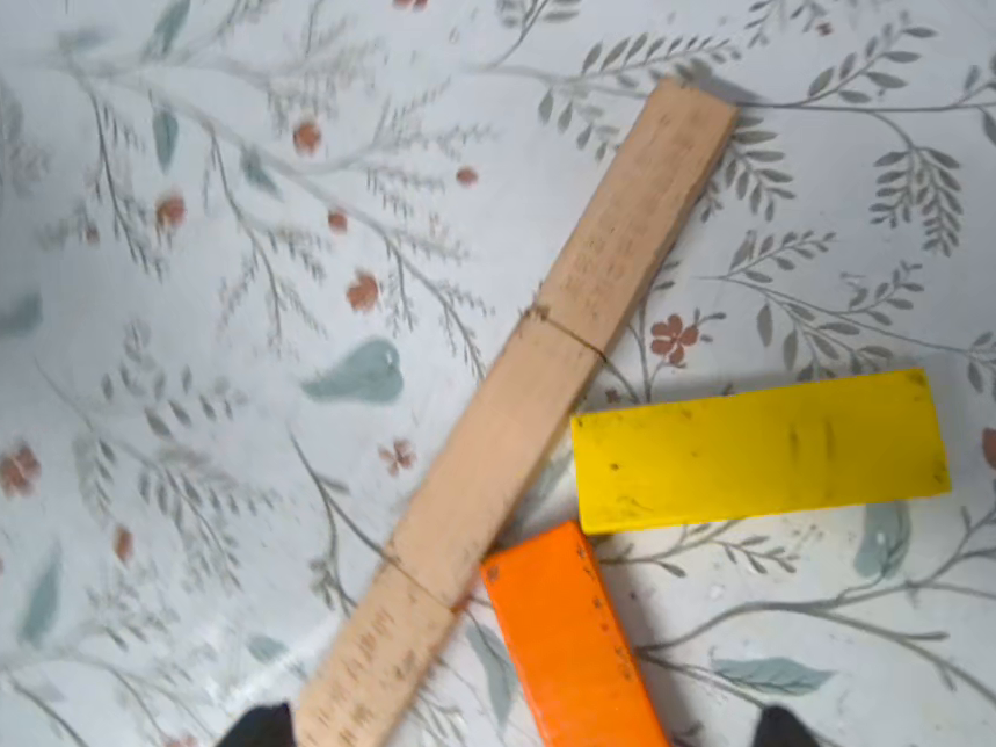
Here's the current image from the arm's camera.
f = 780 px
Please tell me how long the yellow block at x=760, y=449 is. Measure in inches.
It comes to about 3.6 in.
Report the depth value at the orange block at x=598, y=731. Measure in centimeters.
I'd estimate 19.4 cm.
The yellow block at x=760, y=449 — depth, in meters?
0.199 m or so.
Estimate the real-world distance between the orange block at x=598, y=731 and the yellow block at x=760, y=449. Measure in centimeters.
Roughly 7.7 cm in a straight line.
